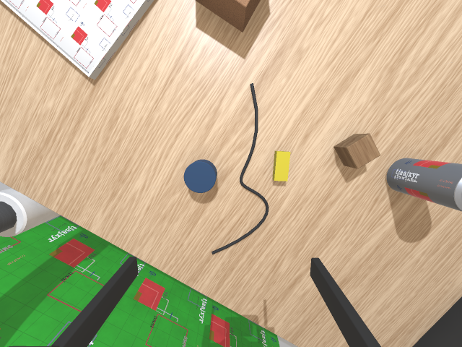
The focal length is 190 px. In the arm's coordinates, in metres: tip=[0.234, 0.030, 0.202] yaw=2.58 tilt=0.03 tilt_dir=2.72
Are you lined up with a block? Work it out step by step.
Block: at (281, 165)
Where the gripper would land: (227, 177)
Gap right in the picture: about 0.101 m
Gap up in the picture: about 0.024 m
Picture right, in the arm's axes = (cos(yaw), sin(yaw)) = (cos(2.58), sin(2.58)) = (-0.846, 0.533)
Picture up, in the arm's axes = (-sin(yaw), cos(yaw)) = (-0.533, -0.846)
Move = gap right * picture right + gap up * picture up = 0.101 * (-0.846, 0.533) + 0.024 * (-0.533, -0.846) = (-0.098, 0.034) m
Goal = tip + move = (0.234, 0.030) + (-0.098, 0.034) = (0.136, 0.064) m
Distance to move = sqrt((-0.098)^2 + 0.034^2) = 0.104 m
Lined up (within 0.02 m)? 0.104 >= 0.02, so no
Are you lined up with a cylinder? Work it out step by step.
Cylinder: at (201, 176)
Where the gripper would land: (227, 177)
Gap right in the picture: about -0.044 m
Gap up in the picture: about 0.011 m
Picture right, in the arm's axes = (cos(yaw), sin(yaw)) = (cos(2.58), sin(2.58)) = (-0.846, 0.533)
Picture up, in the arm's axes = (-sin(yaw), cos(yaw)) = (-0.533, -0.846)
Move = gap right * picture right + gap up * picture up = -0.044 * (-0.846, 0.533) + 0.011 * (-0.533, -0.846) = (0.031, -0.033) m
Goal = tip + move = (0.234, 0.030) + (0.031, -0.033) = (0.265, -0.003) m
Distance to move = sqrt(0.031^2 + (-0.033)^2) = 0.045 m
Lined up (within 0.02 m)? 0.045 >= 0.02, so no
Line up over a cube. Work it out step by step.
Cube: at (356, 150)
Where the gripper would land: (227, 177)
Gap right in the picture: about 0.219 m
Gap up in the picture: about 0.053 m
Picture right, in the arm's axes = (cos(yaw), sin(yaw)) = (cos(2.58), sin(2.58)) = (-0.846, 0.533)
Picture up, in the arm's axes = (-sin(yaw), cos(yaw)) = (-0.533, -0.846)
Move = gap right * picture right + gap up * picture up = 0.219 * (-0.846, 0.533) + 0.053 * (-0.533, -0.846) = (-0.214, 0.072) m
Goal = tip + move = (0.234, 0.030) + (-0.214, 0.072) = (0.020, 0.102) m
Distance to move = sqrt((-0.214)^2 + 0.072^2) = 0.226 m
Already lined up (within 0.02 m)? 0.226 >= 0.02, so no
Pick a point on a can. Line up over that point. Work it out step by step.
Can: at (428, 181)
Where the gripper would land: (227, 177)
Gap right in the picture: about 0.310 m
Gap up in the picture: about 0.008 m, ignoring height (the point only appears below the landing spot because of the viewpoint)
Picture right, in the arm's axes = (cos(yaw), sin(yaw)) = (cos(2.58), sin(2.58)) = (-0.846, 0.533)
Picture up, in the arm's axes = (-sin(yaw), cos(yaw)) = (-0.533, -0.846)
Move = gap right * picture right + gap up * picture up = 0.310 * (-0.846, 0.533) + 0.008 * (-0.533, -0.846) = (-0.267, 0.158) m
Goal = tip + move = (0.234, 0.030) + (-0.267, 0.158) = (-0.033, 0.188) m
Distance to move = sqrt((-0.267)^2 + 0.158^2) = 0.310 m
Already lined up (within 0.02 m)? 0.310 >= 0.02, so no
